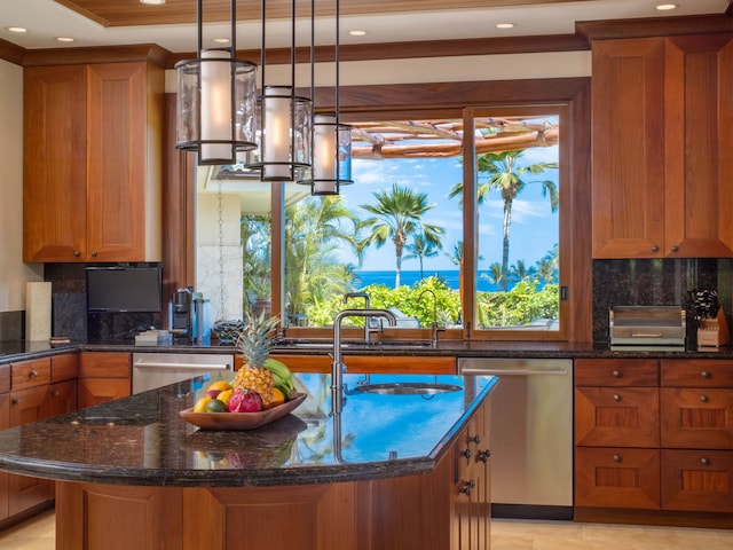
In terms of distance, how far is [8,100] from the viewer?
572cm

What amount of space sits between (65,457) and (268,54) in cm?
395

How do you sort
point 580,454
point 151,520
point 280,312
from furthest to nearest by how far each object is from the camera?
point 280,312
point 580,454
point 151,520

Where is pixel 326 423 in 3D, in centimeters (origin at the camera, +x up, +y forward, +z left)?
(-44, 282, 12)

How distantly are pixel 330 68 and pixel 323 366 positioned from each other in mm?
1852

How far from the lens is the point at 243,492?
2.30 meters

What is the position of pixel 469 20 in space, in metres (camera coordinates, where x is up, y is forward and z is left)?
(1.38, 5.13, -0.56)

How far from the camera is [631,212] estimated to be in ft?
17.2

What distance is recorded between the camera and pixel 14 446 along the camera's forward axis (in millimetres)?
2428

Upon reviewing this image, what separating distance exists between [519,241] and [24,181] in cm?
307

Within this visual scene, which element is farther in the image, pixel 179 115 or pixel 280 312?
pixel 280 312

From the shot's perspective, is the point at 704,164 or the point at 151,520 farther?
the point at 704,164

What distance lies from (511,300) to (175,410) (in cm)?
300

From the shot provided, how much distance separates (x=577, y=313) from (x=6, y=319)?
3419mm

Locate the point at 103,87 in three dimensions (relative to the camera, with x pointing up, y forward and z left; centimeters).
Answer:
(115, 579, 161)

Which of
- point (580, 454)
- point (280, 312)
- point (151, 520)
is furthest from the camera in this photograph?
point (280, 312)

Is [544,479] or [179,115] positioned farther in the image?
[544,479]

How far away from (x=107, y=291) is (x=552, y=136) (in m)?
2.92

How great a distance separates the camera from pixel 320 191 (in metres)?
3.49

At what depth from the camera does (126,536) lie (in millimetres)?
2422

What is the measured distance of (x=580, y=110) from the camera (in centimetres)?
550

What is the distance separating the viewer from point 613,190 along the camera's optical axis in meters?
5.24

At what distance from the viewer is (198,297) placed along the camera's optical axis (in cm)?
587
